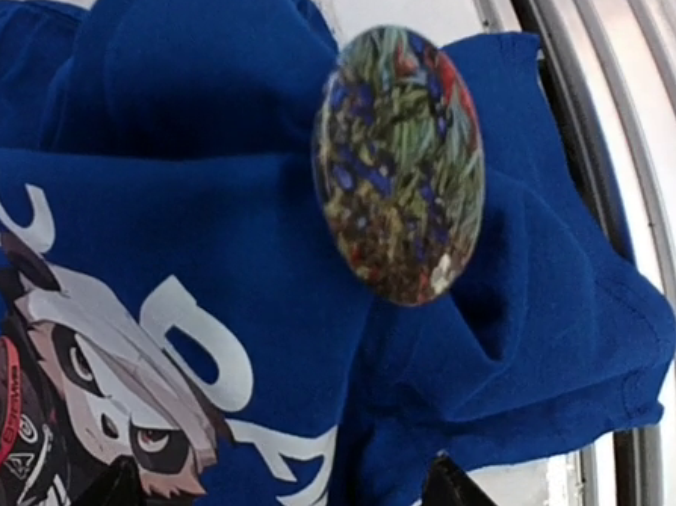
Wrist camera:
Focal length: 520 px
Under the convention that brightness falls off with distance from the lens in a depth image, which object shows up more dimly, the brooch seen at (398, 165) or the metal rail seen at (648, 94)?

the metal rail

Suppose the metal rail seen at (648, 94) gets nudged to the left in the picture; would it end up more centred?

yes

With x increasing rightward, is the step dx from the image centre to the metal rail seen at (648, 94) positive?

yes

